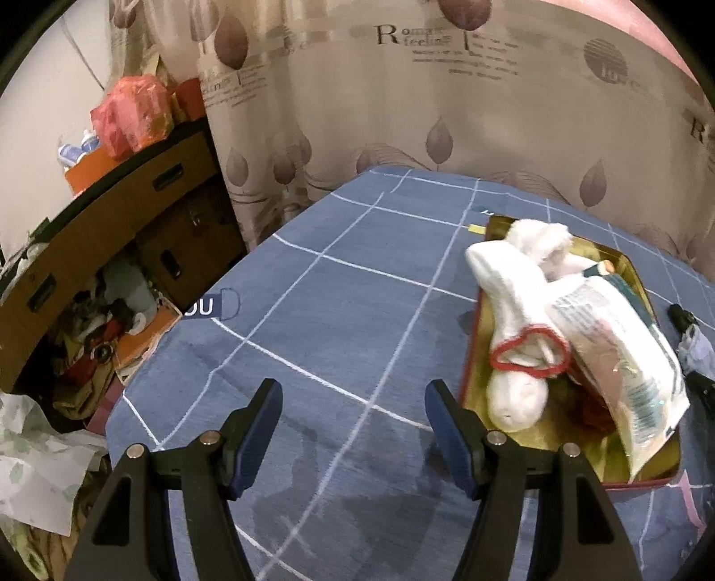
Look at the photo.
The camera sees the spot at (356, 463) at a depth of 149 mm.
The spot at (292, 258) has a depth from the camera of 297 mm.
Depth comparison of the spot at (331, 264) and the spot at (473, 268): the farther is the spot at (331, 264).
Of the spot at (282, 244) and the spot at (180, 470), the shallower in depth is the spot at (180, 470).
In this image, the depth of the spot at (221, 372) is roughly 207 mm.
